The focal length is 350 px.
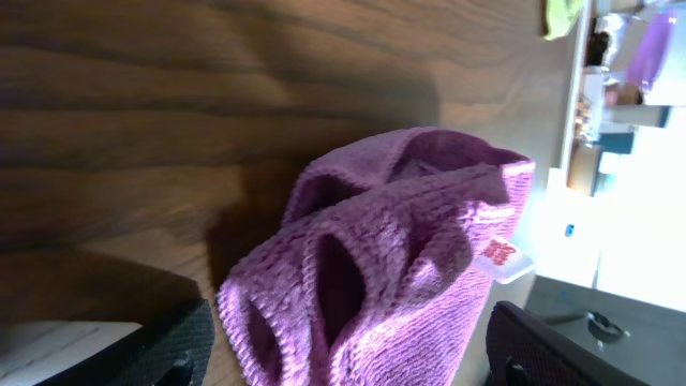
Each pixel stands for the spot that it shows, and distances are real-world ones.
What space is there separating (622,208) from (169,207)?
3.493 metres

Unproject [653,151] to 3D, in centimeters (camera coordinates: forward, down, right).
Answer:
(249.9, -30.3, 223.4)

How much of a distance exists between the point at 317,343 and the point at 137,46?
0.282ft

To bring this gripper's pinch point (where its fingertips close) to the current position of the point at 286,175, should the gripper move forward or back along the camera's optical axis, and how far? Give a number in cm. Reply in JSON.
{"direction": "forward", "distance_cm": 2.1}

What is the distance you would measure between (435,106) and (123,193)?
0.174 meters

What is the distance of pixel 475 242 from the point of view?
0.304ft

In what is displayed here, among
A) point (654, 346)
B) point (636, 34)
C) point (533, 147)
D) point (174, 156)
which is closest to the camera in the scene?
point (174, 156)

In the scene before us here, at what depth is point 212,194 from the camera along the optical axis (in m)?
0.095

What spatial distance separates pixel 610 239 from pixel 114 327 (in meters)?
3.604

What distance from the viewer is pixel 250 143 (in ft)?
0.336

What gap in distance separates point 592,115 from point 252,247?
1.228m

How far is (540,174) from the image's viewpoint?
2.190 feet

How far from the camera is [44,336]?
0.225 feet

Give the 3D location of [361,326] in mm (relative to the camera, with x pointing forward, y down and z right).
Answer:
(88, 34, 4)

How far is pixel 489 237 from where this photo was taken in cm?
9.7

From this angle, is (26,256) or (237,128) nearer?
(26,256)

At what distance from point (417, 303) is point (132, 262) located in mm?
73

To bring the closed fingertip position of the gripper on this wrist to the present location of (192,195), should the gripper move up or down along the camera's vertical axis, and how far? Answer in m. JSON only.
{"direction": "up", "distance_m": 0.033}

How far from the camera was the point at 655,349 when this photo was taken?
2.488 m

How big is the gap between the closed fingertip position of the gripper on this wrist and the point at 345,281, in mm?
9

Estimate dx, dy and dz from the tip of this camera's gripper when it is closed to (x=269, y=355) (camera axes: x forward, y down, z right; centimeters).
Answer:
(0.5, 1.3, -2.1)

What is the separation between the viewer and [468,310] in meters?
0.165

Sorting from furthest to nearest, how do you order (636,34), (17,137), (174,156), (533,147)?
(636,34) → (533,147) → (174,156) → (17,137)

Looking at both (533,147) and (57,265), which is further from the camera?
(533,147)

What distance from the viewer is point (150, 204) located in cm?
8.2

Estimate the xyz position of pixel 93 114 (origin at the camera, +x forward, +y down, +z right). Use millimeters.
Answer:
(70, -16, -51)
